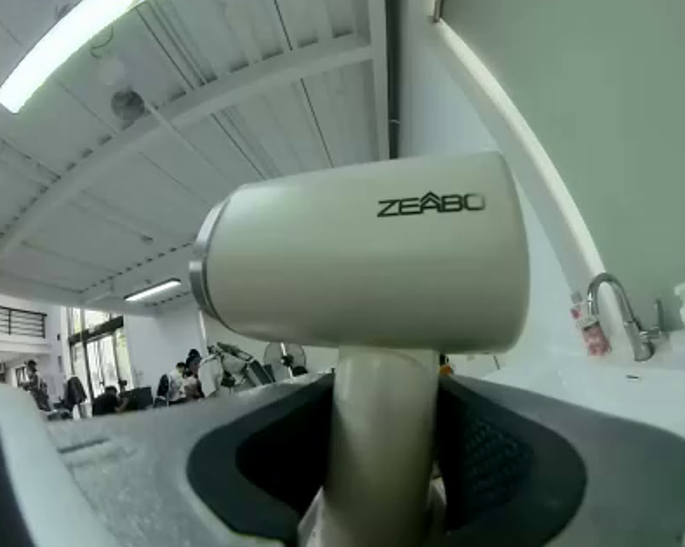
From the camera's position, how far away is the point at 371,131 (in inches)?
91.83

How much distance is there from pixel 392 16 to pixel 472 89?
3.165 feet

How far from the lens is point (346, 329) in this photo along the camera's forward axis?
0.09m

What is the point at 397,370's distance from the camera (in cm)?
8.8

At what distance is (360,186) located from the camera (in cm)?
8.5

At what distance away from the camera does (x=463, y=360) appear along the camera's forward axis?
1709 millimetres

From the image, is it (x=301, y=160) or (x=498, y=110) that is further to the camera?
(x=301, y=160)

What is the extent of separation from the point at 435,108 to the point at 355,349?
5.284 ft

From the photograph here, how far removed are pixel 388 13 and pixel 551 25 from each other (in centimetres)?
127.0

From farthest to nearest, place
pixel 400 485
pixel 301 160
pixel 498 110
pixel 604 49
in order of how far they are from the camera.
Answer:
pixel 301 160 → pixel 498 110 → pixel 604 49 → pixel 400 485

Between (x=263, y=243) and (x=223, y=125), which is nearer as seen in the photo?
(x=263, y=243)

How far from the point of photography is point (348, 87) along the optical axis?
5.881 feet

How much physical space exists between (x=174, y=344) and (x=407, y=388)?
6.64 meters

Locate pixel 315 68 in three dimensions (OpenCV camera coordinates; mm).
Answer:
(-220, -1283, 1401)

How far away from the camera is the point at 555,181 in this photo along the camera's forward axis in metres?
0.76

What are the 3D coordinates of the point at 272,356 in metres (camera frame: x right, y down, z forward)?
(-1.243, 1.450, 4.565)

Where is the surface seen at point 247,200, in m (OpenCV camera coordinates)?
(-0.040, -0.029, 0.106)

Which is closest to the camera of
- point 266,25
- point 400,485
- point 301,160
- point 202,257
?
point 400,485

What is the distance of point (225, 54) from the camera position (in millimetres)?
1321

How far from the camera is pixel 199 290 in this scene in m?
0.11

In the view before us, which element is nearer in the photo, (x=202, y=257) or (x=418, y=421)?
(x=418, y=421)

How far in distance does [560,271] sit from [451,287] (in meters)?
0.99

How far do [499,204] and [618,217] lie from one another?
956mm
